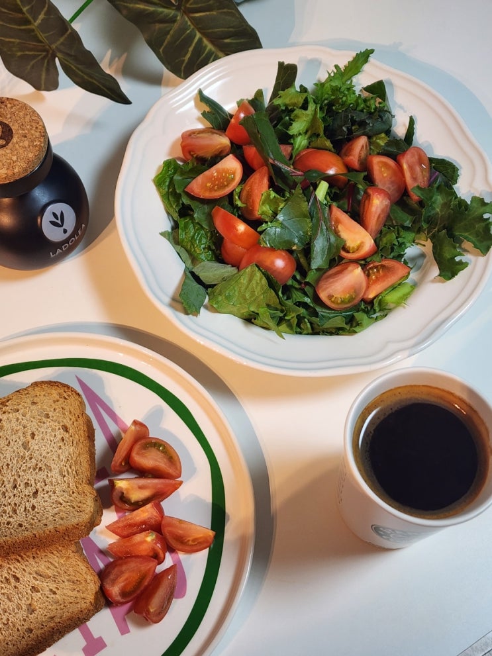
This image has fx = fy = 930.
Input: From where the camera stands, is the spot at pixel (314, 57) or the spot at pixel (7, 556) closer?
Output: spot at pixel (7, 556)
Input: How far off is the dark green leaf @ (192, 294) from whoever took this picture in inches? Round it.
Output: 22
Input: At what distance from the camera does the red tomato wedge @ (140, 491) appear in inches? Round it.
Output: 21
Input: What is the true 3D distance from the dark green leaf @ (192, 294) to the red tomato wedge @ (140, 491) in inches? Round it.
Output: 5
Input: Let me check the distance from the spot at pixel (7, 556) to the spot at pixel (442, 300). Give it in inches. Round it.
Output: 12
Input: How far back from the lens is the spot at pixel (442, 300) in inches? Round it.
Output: 22
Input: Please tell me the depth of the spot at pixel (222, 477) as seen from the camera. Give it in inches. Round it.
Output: 22
